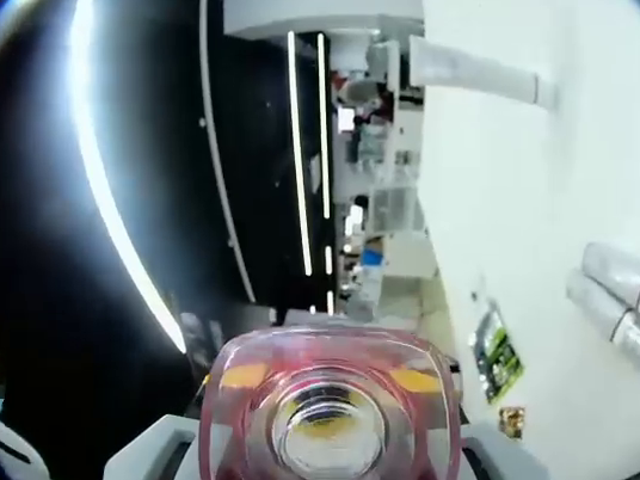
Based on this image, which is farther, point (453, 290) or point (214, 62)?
point (214, 62)

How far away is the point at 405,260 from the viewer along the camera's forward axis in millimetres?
2804

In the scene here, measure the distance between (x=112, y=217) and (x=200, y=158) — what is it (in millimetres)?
1465

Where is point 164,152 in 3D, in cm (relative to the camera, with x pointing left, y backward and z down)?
(150.5, -201.0, -85.8)

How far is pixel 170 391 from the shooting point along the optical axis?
2096mm

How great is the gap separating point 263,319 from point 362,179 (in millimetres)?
4886

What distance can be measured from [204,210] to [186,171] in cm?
52.8

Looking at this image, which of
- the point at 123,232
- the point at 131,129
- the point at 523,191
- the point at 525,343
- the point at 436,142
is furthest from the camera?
the point at 131,129

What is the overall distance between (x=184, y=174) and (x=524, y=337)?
2804mm

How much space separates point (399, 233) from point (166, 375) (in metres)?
2.788

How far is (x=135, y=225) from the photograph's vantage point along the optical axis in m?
1.836

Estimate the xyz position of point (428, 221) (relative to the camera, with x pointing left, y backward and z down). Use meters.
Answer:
(-0.404, -0.889, -0.071)

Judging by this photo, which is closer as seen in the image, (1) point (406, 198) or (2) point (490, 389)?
(2) point (490, 389)

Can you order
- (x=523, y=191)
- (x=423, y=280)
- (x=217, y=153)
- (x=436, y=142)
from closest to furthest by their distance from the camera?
1. (x=523, y=191)
2. (x=436, y=142)
3. (x=217, y=153)
4. (x=423, y=280)

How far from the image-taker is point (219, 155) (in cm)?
272.4

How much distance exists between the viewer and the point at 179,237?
2389 mm

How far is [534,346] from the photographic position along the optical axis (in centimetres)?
21.1

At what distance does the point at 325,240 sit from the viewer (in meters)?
5.408

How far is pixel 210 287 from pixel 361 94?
3.562m

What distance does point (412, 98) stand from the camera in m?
2.211

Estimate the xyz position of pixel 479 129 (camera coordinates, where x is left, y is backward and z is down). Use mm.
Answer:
(-325, -412, -231)

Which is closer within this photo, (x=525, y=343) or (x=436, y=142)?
(x=525, y=343)

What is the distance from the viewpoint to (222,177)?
9.370ft
